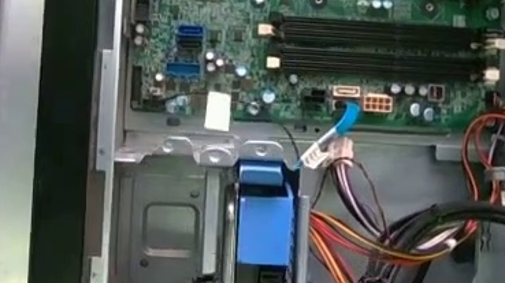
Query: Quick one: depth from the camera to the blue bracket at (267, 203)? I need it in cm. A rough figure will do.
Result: 22cm.
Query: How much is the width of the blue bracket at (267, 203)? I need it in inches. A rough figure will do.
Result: 1in.
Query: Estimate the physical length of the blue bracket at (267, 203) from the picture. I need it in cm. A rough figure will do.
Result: 4cm.
